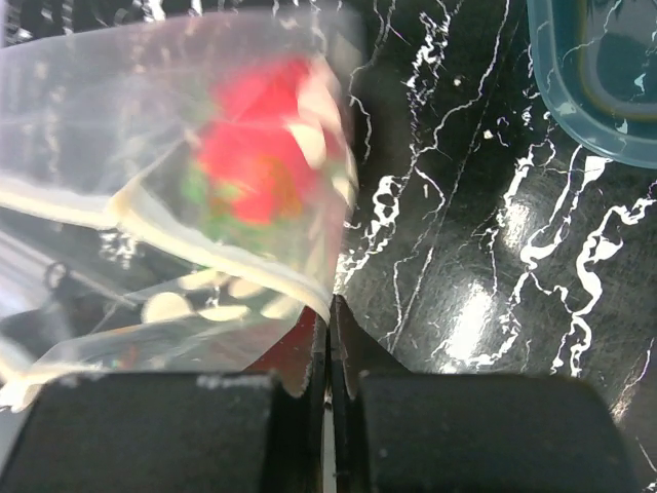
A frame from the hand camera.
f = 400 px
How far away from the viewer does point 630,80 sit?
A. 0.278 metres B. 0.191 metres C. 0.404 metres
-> A.
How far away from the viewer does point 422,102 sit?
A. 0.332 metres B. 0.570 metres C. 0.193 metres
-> A.
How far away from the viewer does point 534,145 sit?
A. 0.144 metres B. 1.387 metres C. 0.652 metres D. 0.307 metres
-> D.
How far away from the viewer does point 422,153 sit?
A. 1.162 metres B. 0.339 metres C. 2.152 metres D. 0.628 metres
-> B.
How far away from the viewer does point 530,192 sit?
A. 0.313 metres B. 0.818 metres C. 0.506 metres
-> A.
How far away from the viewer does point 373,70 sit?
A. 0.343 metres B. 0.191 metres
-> A.
